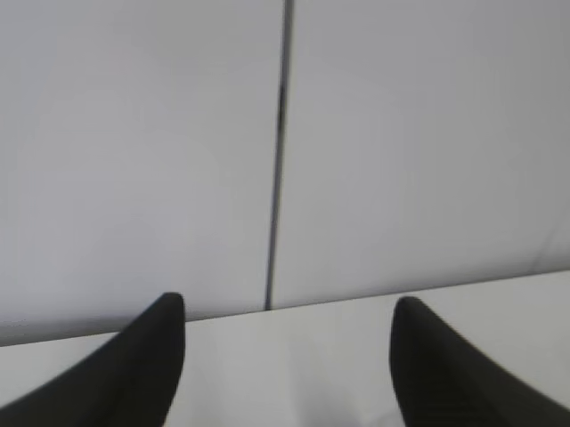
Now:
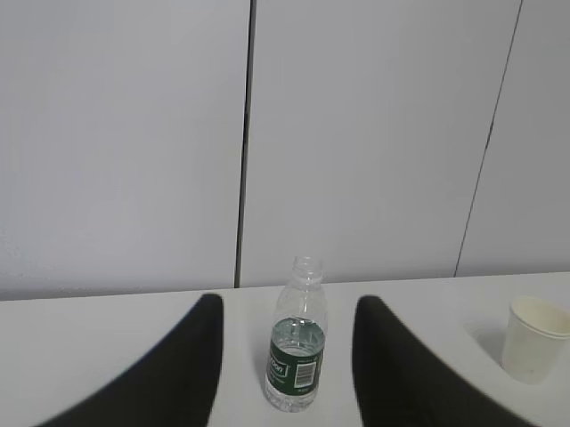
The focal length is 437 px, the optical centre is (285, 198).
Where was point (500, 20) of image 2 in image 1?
out of view
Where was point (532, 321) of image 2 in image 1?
out of view
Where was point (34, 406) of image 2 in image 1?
out of view
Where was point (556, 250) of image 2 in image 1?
out of view
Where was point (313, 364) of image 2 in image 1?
out of view
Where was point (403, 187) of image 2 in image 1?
[500, 174]
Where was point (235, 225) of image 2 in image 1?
[268, 241]
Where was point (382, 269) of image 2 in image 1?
[451, 267]
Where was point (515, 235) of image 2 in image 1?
out of view
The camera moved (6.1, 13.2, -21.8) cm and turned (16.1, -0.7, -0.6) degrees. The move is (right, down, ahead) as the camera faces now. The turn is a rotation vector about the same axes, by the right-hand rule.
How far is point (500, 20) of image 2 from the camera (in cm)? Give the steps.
Same point in image 1: out of view, so can't triangulate
Depth ≈ 63.0 cm
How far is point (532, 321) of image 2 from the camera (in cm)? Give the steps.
Same point in image 1: out of view, so can't triangulate
Depth ≈ 55.6 cm
